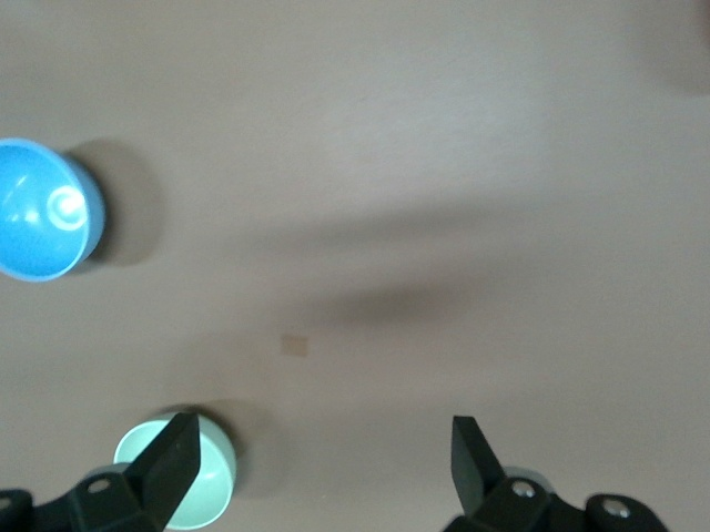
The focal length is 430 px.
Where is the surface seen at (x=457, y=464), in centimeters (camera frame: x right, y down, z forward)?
(3.2, 6.4, 13.9)

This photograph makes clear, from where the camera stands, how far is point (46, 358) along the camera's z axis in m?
0.506

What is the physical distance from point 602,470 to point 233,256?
0.453m

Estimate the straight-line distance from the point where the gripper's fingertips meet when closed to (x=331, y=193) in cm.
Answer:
29.0

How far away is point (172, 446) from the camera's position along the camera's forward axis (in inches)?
5.05

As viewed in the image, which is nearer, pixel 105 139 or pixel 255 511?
pixel 105 139

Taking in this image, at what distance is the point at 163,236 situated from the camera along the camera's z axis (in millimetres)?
453

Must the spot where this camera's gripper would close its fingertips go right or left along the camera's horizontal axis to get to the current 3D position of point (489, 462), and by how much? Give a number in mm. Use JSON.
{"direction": "right", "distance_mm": 47}

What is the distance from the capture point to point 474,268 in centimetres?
42.1

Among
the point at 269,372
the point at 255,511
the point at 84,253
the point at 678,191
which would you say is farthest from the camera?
the point at 255,511

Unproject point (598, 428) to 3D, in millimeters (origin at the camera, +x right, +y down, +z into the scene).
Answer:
(250, 167, 443)

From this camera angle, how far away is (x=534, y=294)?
1.375 ft

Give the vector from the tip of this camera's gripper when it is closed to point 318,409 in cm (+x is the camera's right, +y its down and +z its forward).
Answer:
(-3.3, 9.8, 31.4)

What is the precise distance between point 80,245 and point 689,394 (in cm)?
63.9

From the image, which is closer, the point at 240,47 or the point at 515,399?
the point at 240,47

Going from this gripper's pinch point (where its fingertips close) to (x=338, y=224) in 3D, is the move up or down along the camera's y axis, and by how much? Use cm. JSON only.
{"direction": "up", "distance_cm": 10.3}

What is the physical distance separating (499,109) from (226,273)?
313 millimetres

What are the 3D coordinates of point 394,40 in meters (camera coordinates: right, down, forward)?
(0.033, -0.205, 0.384)

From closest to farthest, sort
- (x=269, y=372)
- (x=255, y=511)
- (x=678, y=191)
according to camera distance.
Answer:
(x=678, y=191) → (x=269, y=372) → (x=255, y=511)

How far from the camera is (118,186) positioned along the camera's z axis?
1.465ft

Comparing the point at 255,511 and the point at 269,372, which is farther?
the point at 255,511

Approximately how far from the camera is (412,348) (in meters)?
0.447

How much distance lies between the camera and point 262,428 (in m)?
0.492

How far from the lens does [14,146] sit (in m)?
0.399

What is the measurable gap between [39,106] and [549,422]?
2.043 ft

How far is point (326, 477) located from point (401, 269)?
263 mm

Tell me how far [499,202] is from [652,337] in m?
0.202
